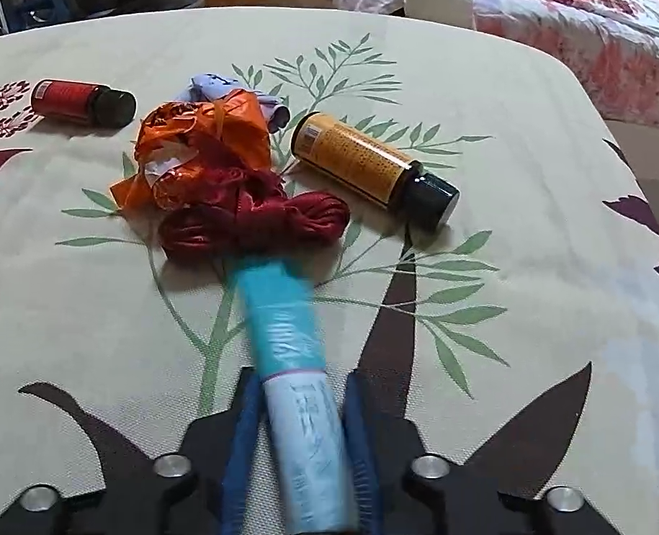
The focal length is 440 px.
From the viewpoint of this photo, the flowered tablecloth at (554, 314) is 15.2 centimeters away.
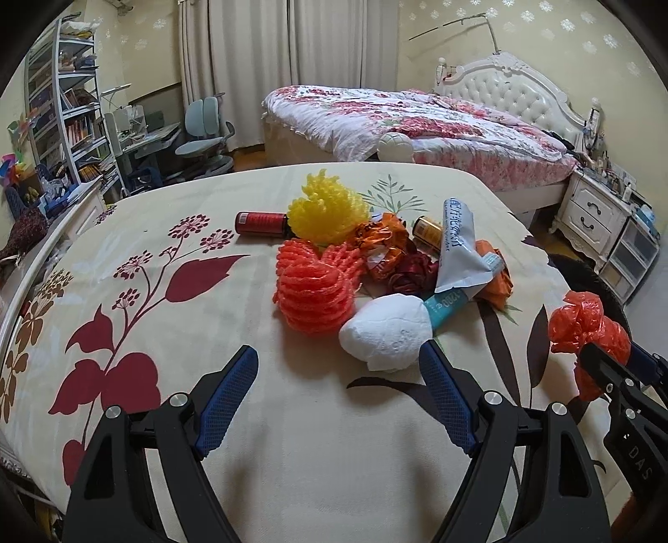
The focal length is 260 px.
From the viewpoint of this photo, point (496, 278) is 17.7 centimeters away.
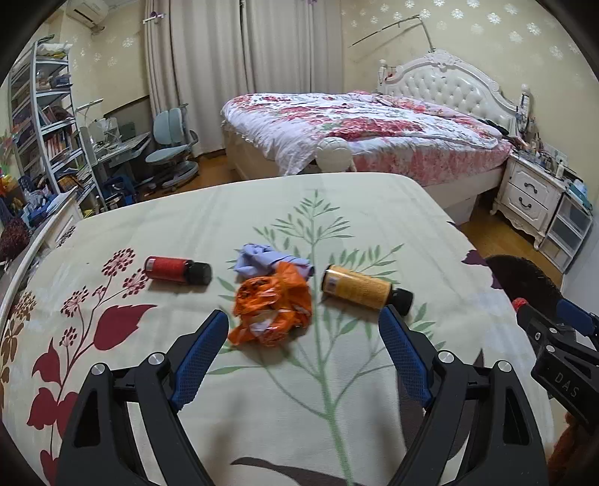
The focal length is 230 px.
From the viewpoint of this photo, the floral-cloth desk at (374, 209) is 27.8 centimeters away.
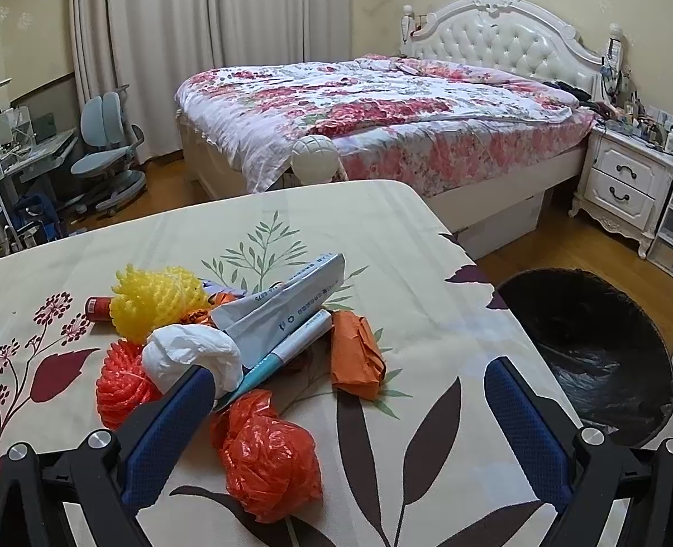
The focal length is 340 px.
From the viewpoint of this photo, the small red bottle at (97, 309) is 24.8 centimeters away.
